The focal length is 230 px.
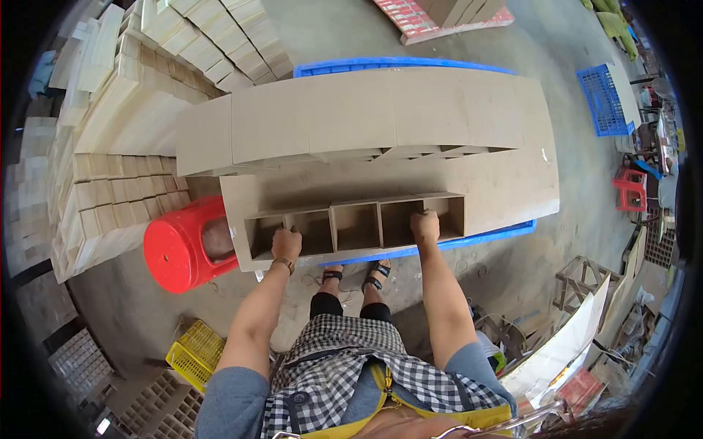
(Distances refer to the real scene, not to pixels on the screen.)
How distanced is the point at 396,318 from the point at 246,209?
3.259 ft

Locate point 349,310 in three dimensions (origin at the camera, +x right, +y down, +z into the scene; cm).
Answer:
(0.0, 51.5, 112.7)

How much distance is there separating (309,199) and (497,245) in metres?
1.105

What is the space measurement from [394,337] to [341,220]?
0.385 meters

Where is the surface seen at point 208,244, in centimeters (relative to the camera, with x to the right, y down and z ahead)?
(-78.1, 17.0, 106.9)

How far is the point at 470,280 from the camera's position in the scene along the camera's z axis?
113.0 cm

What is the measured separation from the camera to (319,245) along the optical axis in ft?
2.821

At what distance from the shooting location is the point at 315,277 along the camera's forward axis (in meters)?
1.130

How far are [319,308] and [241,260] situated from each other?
1.099ft

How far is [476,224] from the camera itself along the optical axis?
0.637 metres

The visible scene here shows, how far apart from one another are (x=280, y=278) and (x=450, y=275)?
332mm

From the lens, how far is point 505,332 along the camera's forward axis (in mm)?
1054

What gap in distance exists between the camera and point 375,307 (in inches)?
32.54

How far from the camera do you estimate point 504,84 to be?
54.2 cm

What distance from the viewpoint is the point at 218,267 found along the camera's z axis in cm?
80.5

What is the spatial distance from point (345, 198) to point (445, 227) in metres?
0.301

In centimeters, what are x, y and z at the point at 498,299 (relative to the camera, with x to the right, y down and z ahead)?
(98.7, 56.2, 116.6)

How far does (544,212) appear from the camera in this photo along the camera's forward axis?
2.024 ft
